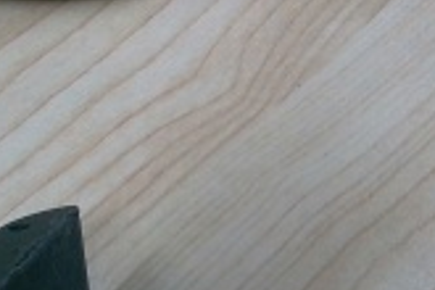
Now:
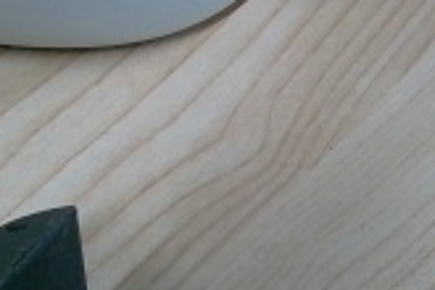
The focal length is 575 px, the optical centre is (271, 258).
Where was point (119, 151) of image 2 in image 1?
[99, 88]
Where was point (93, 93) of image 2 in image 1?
[76, 37]
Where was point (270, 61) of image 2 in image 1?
[243, 8]
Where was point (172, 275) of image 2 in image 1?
[146, 198]
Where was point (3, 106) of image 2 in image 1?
out of view
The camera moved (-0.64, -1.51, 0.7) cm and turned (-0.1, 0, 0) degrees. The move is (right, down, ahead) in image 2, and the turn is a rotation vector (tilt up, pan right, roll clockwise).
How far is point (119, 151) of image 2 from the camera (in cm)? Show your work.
Match in image 1: (99, 88)
Lens distortion: small
With the camera's turn undone = (99, 88) rotated by (0.1, 0, 0) degrees = (99, 87)
Shift in y = 87 - 151 = -64 px
Pixels from centre = 87 - 258 = -171 px
Depth = (focal length · move down - pixels from centre · move ahead) / shift = (575 · (-1.51) - (-171) · 0.7) / (-64) = (-868.25 - (-119.7)) / (-64) = -748.55 / (-64) = 11.7 cm
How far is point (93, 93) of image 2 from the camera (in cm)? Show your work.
Match in image 1: (76, 37)
Lens distortion: small
With the camera's turn undone = (76, 37) rotated by (0.1, 0, 0) degrees = (76, 36)
Shift in y = 36 - 93 = -57 px
Pixels from centre = 36 - 258 = -222 px
Depth = (focal length · move down - pixels from centre · move ahead) / shift = (575 · (-1.51) - (-222) · 0.7) / (-57) = (-868.25 - (-155.4)) / (-57) = -712.85 / (-57) = 12.5 cm
